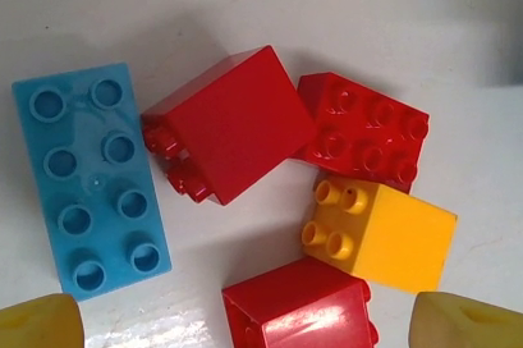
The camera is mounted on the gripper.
Side to side, the width of the yellow brick @ (x=380, y=236) is about 3.1 cm.
The length of the yellow brick @ (x=380, y=236) is about 5.0 cm.
In camera coordinates, the yellow brick @ (x=380, y=236) has a depth of 16.6 cm.
The direct distance between the long blue brick @ (x=90, y=178) and the yellow brick @ (x=380, y=236) works out to 9.4 cm.
